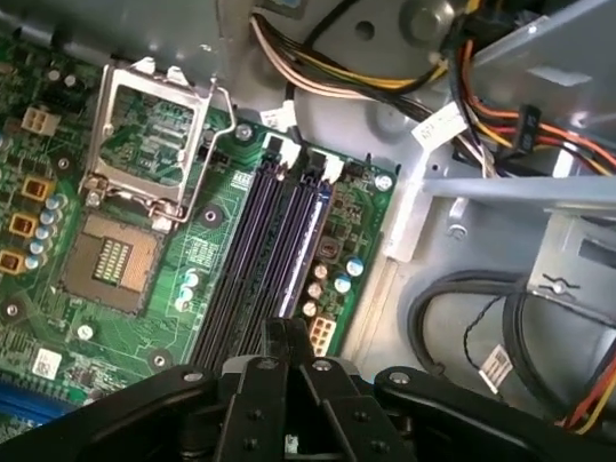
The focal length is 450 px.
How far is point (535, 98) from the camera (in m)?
0.192
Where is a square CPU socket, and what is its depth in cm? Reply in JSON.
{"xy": [113, 256], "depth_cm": 21.7}
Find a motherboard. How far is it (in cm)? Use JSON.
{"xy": [96, 230], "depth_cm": 21.5}
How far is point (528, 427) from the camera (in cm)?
8.5
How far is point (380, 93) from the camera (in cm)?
21.7
